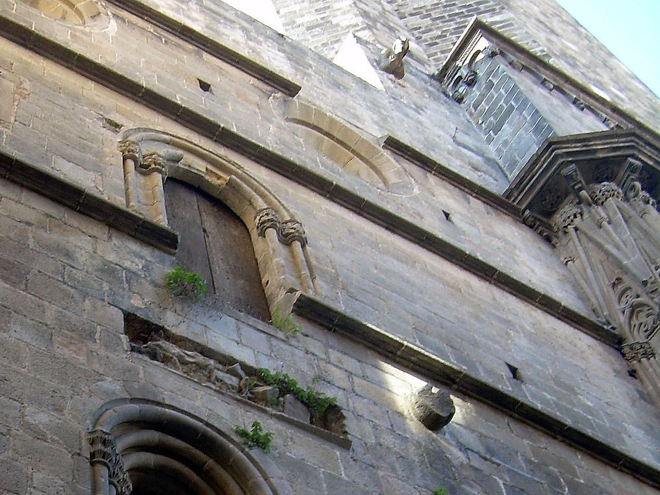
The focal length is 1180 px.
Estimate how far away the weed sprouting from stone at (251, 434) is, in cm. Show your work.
Opposite edges: (236, 434), (273, 434)
Actual size ≈ 19.8 cm
Size in pixels = 273 - 236 = 37 px
Depth = focal length · actual size / size in pixels = 1180 · 19.8 / 37 = 631.5 cm
